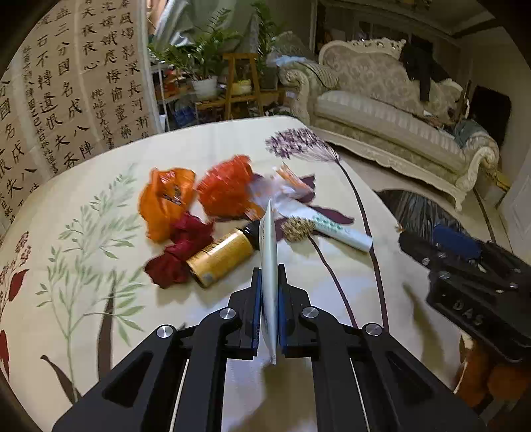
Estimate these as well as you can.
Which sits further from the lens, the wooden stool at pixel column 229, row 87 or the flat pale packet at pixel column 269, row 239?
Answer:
wooden stool
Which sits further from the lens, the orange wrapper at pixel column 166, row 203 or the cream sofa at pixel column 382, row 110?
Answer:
cream sofa
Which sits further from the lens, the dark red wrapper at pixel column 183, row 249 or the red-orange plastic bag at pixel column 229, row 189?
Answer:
red-orange plastic bag
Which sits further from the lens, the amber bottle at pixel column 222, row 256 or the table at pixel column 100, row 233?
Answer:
table
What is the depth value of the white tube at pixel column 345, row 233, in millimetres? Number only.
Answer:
171
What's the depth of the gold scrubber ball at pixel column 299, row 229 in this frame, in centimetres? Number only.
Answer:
17
